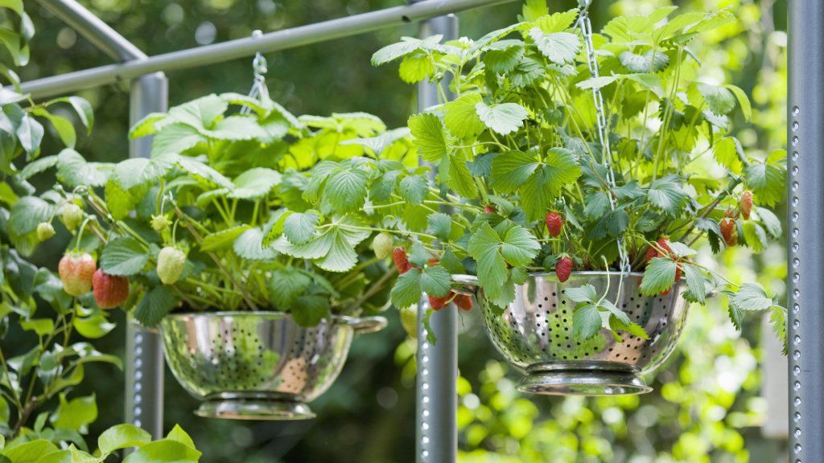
hmm, the colander base at column 583, row 379 or the strawberry plant at column 227, row 212, which one is actually larger
Reply in plain English. -> The strawberry plant is the bigger object.
In the real world, how wide is the vertical metal post at column 135, row 334, in metres? Reply in plain English. -> Around 0.04 m, I'd say.
So how far away from us is the metal hanging chain at column 259, row 76 in this picture, in metres? Reply in plain English. -> Estimated at 2.10 m.
Given the colander with drainage holes at column 589, row 358 and the vertical metal post at column 135, row 334, return the one farther from the camera. Reply in plain English. -> The vertical metal post is further.
So how far is the vertical metal post at column 135, row 334 from the metal hanging chain at column 259, row 76, in metres? Reply in plain English. -> Approximately 0.40 m.
